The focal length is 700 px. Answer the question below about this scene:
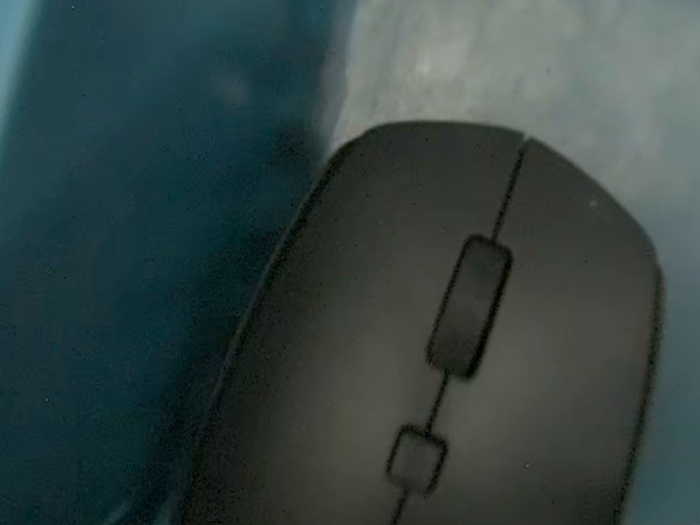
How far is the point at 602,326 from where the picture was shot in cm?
8.5

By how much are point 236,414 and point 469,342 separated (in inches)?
1.22

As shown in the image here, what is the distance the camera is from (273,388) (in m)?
0.091

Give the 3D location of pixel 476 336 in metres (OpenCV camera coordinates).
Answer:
(0.016, 0.008, 0.085)

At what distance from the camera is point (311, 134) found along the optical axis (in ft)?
0.364

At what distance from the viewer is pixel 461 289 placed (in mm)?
85

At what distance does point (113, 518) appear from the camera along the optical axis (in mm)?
98

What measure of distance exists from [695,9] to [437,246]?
0.189 ft

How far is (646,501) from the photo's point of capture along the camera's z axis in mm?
112

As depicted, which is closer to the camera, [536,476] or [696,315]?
[536,476]

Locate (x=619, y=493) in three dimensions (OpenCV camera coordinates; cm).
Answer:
(3.4, 2.6, 8.7)

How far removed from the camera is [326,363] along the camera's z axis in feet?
0.294

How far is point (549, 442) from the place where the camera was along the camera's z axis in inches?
3.39

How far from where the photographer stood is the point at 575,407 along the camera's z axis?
8.6cm

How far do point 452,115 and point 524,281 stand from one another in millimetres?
35

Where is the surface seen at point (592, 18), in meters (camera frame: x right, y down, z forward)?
(0.039, -0.036, 0.104)

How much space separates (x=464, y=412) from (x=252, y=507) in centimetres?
2.9

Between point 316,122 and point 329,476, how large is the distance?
0.164 ft
